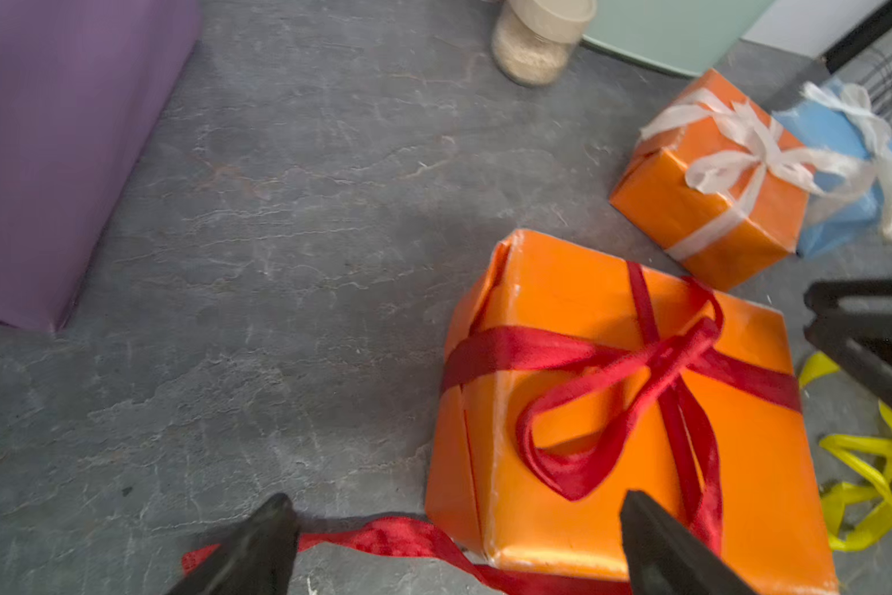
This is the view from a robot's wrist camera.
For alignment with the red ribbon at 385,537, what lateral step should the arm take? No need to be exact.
left 4 centimeters

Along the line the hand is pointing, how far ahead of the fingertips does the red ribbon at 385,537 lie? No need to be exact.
8 centimeters

